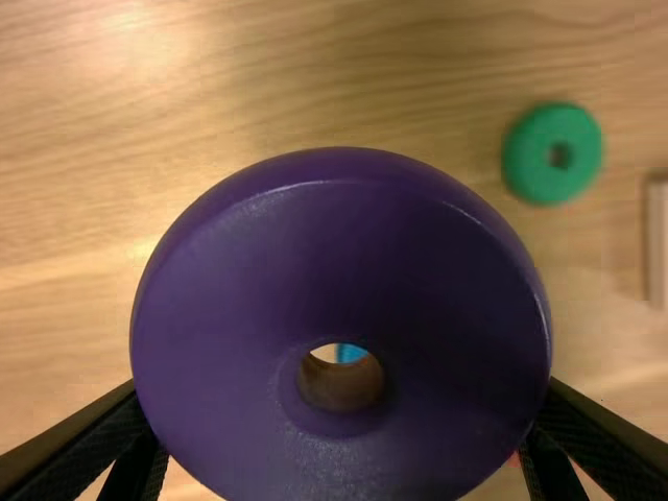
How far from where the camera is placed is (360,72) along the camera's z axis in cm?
22.2

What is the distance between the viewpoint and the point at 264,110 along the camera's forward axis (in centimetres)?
22.1

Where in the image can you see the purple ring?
[344, 251]

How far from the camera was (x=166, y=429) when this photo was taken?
0.074m

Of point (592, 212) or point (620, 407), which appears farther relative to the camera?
point (620, 407)

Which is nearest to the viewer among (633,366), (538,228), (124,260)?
(124,260)

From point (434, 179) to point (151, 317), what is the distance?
0.053 meters

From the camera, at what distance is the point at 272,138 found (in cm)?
22.5

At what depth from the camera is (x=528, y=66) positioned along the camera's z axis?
0.232m

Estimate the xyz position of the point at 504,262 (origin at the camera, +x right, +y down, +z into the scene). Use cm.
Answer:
(2.7, 0.2, 6.6)

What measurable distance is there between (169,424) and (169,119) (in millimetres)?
184

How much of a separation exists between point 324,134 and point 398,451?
183 mm

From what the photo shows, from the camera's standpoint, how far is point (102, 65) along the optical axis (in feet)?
0.676

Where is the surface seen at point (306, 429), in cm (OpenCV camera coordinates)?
(-0.6, 3.4, 7.6)

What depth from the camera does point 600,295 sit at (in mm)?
273

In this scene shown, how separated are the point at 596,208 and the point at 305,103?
0.634 feet

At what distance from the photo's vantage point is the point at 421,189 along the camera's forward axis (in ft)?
0.207

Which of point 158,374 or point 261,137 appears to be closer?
point 158,374
